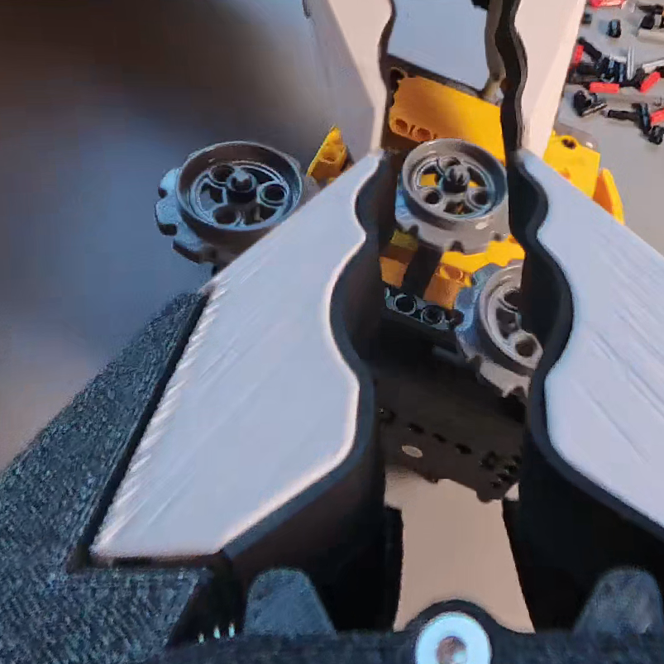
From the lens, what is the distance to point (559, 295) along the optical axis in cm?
9.5

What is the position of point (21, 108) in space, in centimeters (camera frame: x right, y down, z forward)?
(-14.9, -11.2, 34.7)

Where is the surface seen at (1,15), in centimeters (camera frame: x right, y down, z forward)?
(-17.2, -17.1, 37.1)

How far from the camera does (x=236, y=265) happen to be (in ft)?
0.341

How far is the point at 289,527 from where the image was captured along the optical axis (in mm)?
71

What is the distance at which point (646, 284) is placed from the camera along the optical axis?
0.089 m

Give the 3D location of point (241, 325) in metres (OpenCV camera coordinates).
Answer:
(-0.011, -0.002, 0.093)

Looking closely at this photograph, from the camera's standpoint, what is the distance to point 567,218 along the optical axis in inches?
4.08

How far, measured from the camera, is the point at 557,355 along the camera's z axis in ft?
0.311

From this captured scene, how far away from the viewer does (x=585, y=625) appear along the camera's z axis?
0.059 metres

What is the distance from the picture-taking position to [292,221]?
11.2 centimetres

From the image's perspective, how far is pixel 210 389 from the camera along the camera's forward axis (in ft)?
0.281
